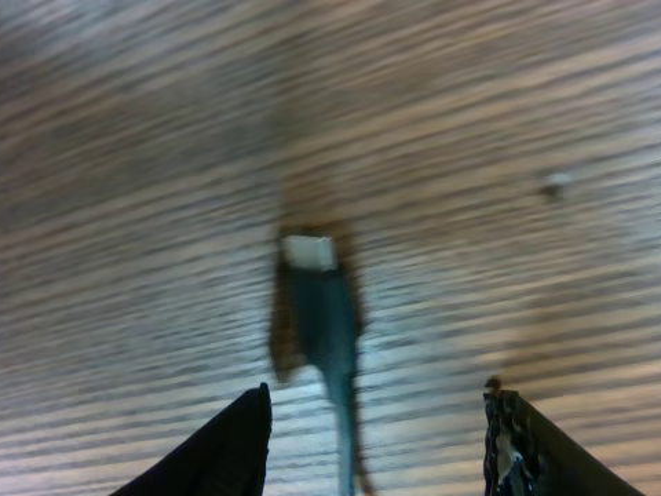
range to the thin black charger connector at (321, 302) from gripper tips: 0.03m
